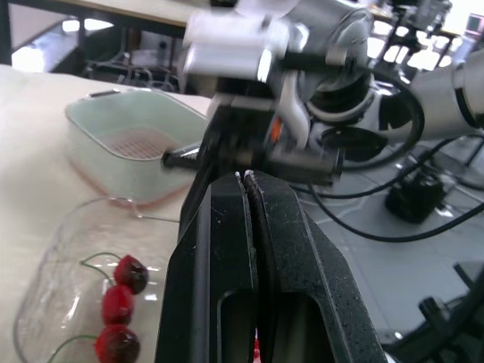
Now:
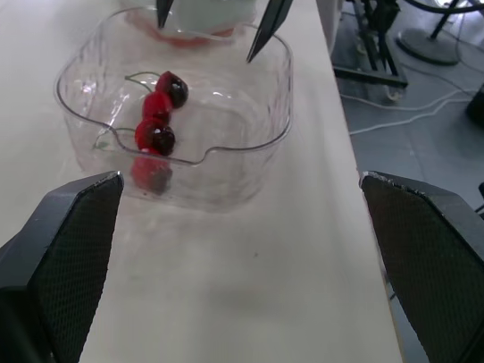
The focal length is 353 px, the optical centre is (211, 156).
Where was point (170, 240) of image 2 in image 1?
out of view
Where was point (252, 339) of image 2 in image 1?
out of view
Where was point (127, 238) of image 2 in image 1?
out of view
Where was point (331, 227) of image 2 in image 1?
out of view
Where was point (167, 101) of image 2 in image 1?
[127, 293]
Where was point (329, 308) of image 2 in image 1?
out of view
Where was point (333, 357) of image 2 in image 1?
out of view
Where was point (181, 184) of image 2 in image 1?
out of view
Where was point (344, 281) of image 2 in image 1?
out of view
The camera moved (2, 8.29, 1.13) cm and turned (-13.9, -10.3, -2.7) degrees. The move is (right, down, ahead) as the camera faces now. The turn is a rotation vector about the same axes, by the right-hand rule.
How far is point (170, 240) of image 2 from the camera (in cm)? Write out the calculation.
Match in image 1: out of view, so can't triangulate
Depth ≈ 23.3 cm
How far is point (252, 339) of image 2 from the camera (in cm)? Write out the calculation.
Match in image 1: out of view, so can't triangulate
Depth ≈ 19.7 cm
